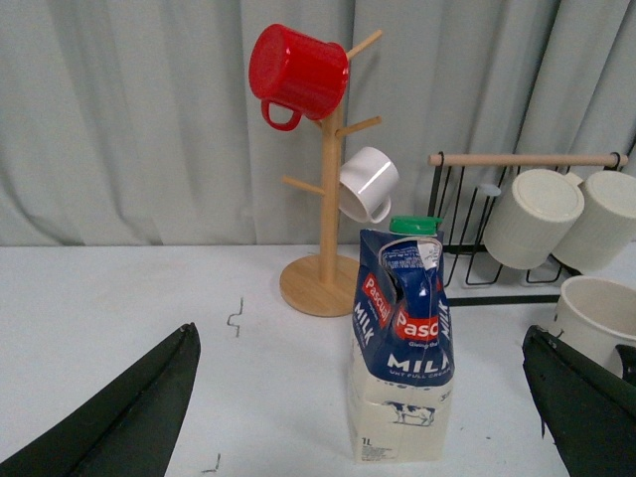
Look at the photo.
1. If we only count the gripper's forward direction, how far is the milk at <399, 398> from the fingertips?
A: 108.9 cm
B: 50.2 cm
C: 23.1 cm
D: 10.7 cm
D
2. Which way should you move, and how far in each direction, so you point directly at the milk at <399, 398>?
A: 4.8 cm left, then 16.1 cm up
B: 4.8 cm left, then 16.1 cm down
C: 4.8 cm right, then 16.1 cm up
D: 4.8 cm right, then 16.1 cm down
D
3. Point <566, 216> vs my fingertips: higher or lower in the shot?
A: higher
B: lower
A
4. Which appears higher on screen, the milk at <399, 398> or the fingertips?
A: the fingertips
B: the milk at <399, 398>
A
